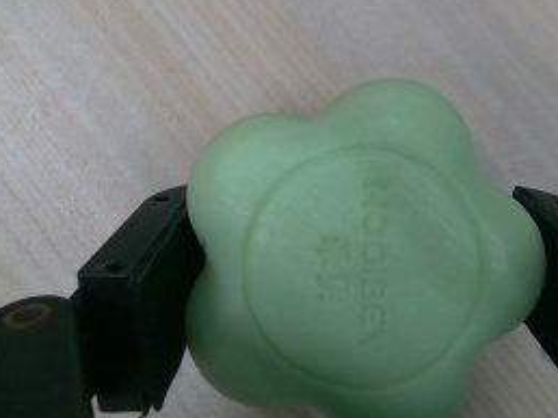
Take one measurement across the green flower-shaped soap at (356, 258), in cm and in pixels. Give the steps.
True span ≈ 5.2 cm
Opposite edges: (208, 258), (541, 258)
Span in the image = 541 - 208 = 333 px
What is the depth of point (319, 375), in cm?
6.8
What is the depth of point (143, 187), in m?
0.115
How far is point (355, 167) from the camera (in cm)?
6.6
